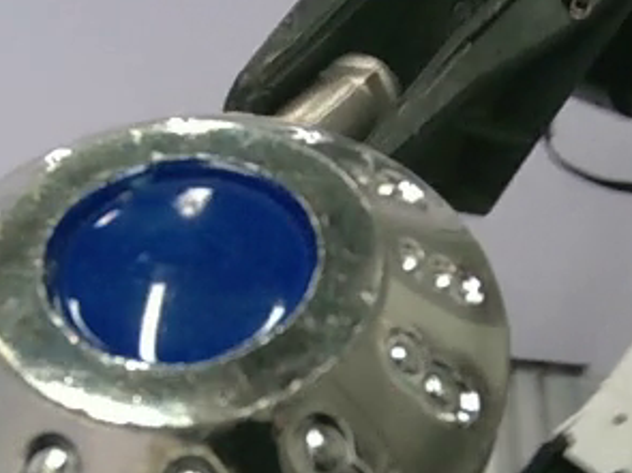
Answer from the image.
| the spot at pixel (429, 39) z-depth (m) | 0.272 |
| est. distance the spot at pixel (393, 420) to the spot at pixel (588, 463) (m) | 0.556 |
| the spot at pixel (588, 463) depth from viewpoint (m) | 0.574 |
| viewer distance to the spot at pixel (577, 352) (m) | 0.895 |
| depth reading for the spot at pixel (24, 116) (m) | 0.866 |
| camera-to-spot at pixel (444, 459) distance (m) | 0.060 |
| the spot at pixel (538, 283)-the spot at pixel (393, 420) closer to camera | spot at pixel (393, 420) |
